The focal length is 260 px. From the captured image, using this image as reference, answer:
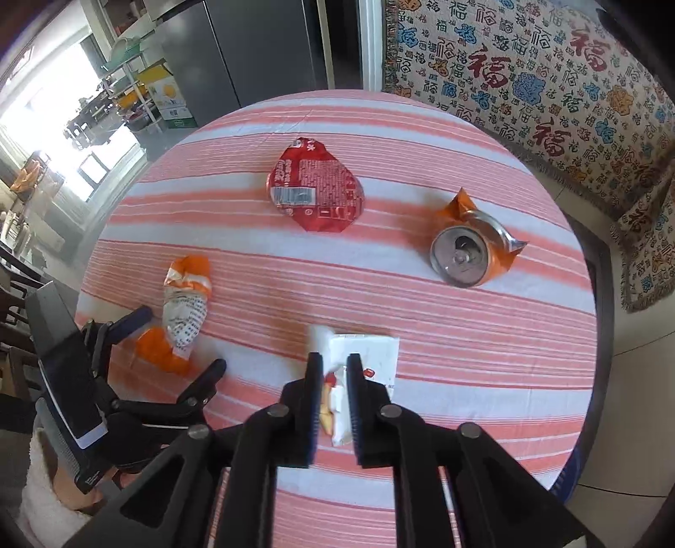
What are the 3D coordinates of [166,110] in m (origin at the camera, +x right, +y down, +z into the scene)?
(-1.029, -1.114, 1.073)

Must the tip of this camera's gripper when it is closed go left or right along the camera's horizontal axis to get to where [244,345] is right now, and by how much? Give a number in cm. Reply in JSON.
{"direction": "left", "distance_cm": 6.1}

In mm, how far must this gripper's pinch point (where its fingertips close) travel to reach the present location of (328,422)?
42

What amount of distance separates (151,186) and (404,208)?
29.6 centimetres

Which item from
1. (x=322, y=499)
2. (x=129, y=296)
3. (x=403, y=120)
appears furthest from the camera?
(x=403, y=120)

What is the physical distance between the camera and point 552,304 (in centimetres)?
16.4

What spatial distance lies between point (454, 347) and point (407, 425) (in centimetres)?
10.6

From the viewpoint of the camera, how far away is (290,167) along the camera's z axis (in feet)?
0.604

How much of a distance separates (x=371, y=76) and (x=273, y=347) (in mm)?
792

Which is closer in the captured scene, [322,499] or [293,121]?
[322,499]

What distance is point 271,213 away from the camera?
21.1 centimetres

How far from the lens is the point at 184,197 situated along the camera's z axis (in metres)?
0.231

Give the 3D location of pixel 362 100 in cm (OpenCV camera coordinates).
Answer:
(4.1, -26.0, 28.7)

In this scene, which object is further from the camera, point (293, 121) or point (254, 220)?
point (293, 121)

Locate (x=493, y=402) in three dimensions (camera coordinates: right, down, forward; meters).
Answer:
(0.109, 0.076, 0.140)

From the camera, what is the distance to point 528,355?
0.150 metres

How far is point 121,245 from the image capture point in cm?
21.5

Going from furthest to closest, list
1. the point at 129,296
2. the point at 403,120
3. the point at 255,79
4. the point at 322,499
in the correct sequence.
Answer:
the point at 255,79 > the point at 403,120 > the point at 129,296 > the point at 322,499

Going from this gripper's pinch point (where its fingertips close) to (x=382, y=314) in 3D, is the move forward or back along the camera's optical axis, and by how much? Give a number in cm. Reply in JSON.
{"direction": "forward", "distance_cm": 4.1}

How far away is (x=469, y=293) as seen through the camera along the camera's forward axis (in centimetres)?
17.2

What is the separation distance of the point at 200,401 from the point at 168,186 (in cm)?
24.4

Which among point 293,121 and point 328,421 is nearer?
point 328,421

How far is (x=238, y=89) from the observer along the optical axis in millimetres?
782

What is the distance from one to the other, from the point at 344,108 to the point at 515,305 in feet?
0.995

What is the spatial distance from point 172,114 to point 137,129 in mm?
470

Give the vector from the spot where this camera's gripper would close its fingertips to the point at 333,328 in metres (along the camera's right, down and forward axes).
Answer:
(0.000, -0.012, 0.040)

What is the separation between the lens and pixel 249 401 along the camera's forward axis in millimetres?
152
